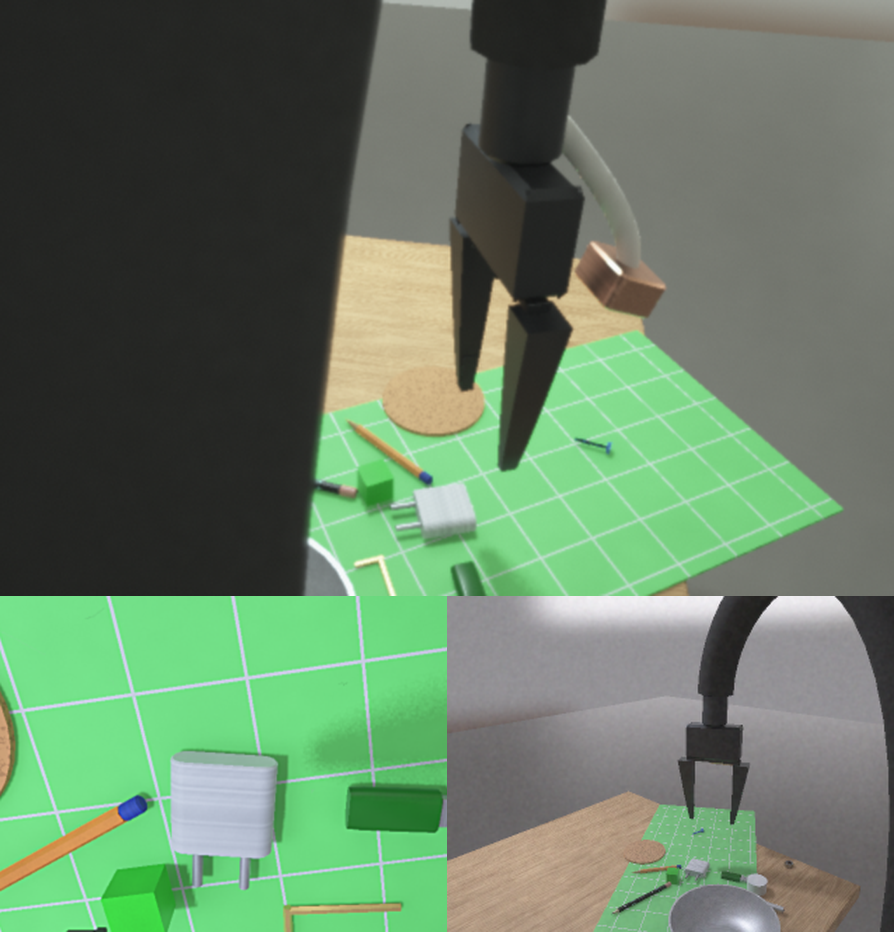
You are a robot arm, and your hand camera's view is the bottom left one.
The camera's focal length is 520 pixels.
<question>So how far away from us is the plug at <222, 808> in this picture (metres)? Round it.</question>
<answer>0.19</answer>
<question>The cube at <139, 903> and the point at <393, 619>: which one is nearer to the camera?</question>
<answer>point at <393, 619></answer>
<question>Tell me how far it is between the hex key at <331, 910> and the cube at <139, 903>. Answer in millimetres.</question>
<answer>79</answer>
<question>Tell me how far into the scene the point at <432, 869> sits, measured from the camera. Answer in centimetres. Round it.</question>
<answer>21</answer>
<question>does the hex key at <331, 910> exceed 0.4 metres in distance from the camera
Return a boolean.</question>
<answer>False</answer>
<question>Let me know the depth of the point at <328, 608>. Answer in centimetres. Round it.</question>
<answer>18</answer>
